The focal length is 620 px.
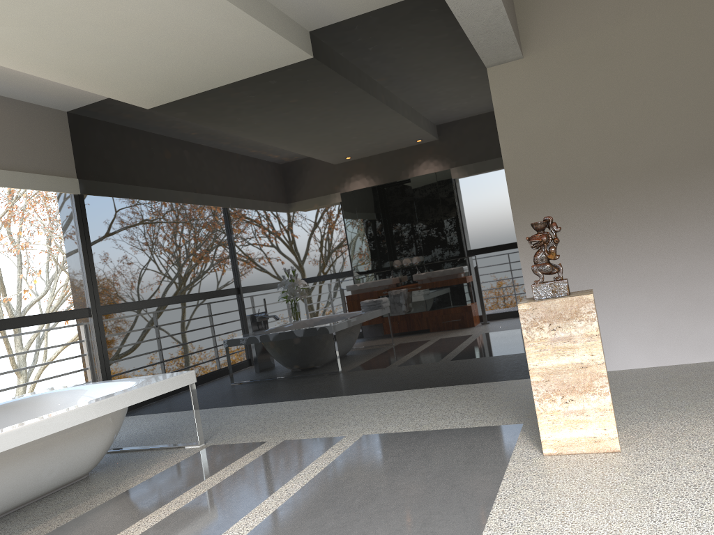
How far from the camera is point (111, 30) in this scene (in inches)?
158

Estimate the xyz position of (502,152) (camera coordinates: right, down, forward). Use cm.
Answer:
(107, -80, 456)

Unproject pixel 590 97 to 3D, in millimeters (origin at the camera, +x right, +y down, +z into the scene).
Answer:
(1634, -1146, 4332)

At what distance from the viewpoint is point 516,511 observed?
2248 mm

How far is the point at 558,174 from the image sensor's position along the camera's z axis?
443 centimetres

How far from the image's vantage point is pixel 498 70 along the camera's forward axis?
4.55 meters

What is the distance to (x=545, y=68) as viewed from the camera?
4.43 metres

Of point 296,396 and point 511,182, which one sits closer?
point 511,182

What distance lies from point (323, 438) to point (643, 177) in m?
2.76

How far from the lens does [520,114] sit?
450cm

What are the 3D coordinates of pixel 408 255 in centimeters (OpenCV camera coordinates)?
(40, -5, 484)

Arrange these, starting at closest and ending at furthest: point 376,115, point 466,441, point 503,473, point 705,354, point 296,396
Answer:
1. point 503,473
2. point 466,441
3. point 705,354
4. point 376,115
5. point 296,396

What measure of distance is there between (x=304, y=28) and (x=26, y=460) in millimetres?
3650

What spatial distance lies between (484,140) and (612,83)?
0.94 metres

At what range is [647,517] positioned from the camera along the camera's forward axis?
6.67 feet

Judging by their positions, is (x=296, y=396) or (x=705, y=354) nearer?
(x=705, y=354)

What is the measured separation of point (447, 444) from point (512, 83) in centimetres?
268

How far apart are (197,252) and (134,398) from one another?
6.93 ft

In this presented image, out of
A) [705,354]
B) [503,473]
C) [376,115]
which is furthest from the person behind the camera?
[376,115]

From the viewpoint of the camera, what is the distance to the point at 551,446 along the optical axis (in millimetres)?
2785

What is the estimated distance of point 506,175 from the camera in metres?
4.55

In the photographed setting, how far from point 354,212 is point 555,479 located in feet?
9.58

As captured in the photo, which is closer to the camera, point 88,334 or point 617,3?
point 617,3
